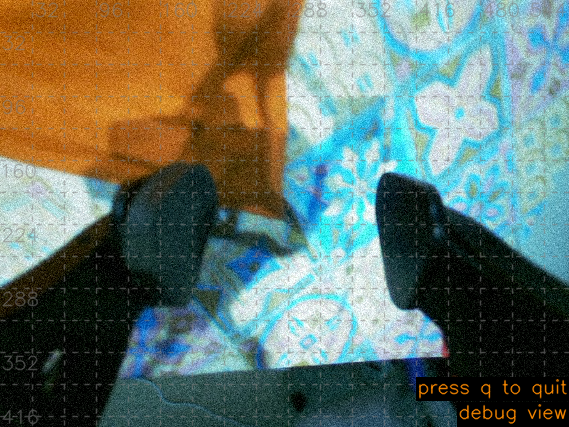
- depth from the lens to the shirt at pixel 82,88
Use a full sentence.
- The camera is separated from the shirt at pixel 82,88 by 15.0 centimeters.
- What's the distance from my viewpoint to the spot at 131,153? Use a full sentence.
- The spot at 131,153 sits 16.7 centimeters from the camera.
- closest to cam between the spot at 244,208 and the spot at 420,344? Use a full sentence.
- Looking at the spot at 244,208 and the spot at 420,344, what sits nearer the lens is the spot at 244,208.
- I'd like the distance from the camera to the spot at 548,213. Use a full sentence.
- In camera coordinates, the spot at 548,213 has a depth of 30.9 centimeters.
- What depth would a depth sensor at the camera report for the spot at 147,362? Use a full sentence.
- The distance from the camera to the spot at 147,362 is 21.2 centimeters.
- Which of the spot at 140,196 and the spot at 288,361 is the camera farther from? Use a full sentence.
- Out of the spot at 140,196 and the spot at 288,361, the one further from the camera is the spot at 288,361.
